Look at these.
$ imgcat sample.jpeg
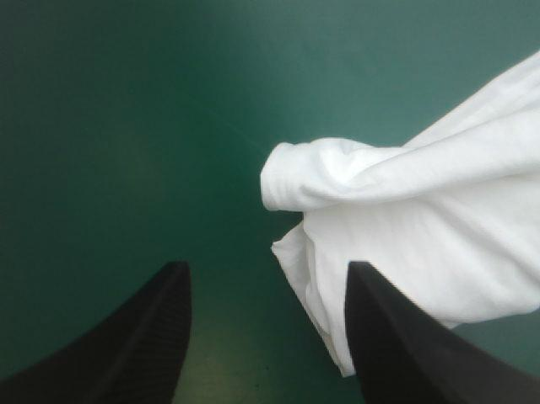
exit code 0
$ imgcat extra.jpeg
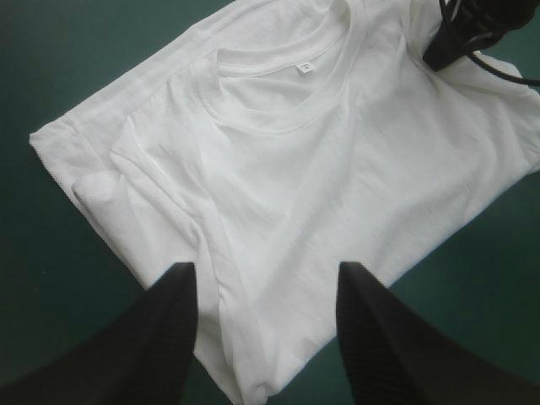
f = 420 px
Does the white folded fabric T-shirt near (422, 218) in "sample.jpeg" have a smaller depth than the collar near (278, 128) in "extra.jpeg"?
Yes

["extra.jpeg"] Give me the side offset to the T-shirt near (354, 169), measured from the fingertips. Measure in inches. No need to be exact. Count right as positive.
3

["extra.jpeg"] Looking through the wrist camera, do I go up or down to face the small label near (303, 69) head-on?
up

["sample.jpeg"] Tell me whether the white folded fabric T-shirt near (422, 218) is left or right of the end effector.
right

